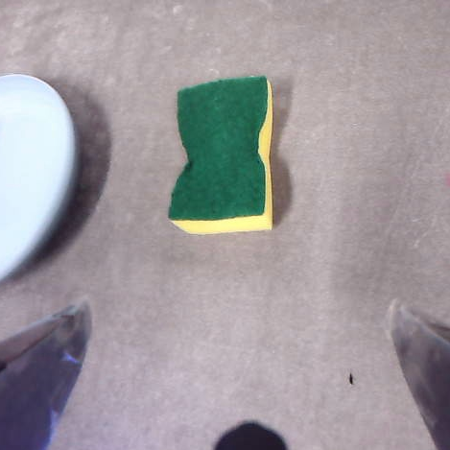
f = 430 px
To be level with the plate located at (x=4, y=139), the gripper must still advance 280 mm.
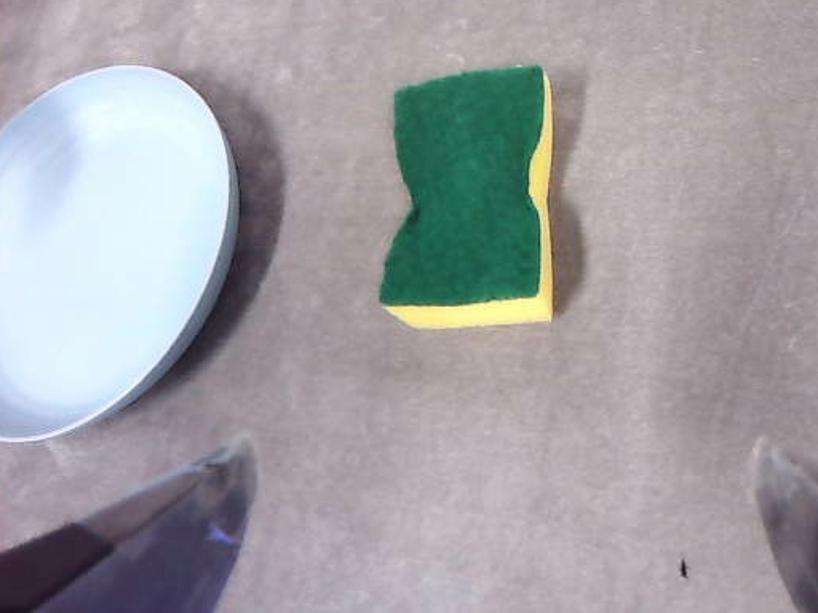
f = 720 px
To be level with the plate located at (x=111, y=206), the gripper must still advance 265 mm.
